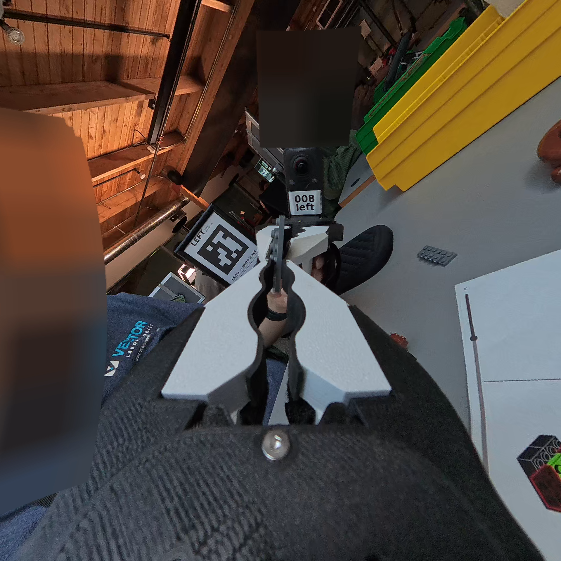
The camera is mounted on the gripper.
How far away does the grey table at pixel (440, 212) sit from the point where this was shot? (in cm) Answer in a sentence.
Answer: The grey table at pixel (440, 212) lies at roughly 31.5 centimetres from the camera.
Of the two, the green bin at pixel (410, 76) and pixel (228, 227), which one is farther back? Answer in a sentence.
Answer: Looking at the green bin at pixel (410, 76) and pixel (228, 227), the one further back is pixel (228, 227).
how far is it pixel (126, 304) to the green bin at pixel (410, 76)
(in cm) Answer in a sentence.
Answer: Going straight from pixel (126, 304) to the green bin at pixel (410, 76) covers 79.5 centimetres.
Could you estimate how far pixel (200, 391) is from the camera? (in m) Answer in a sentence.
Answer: From where the picture was taken, pixel (200, 391) is about 0.064 metres away.
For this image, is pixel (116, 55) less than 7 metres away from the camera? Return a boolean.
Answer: true
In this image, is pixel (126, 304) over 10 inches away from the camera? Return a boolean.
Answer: true
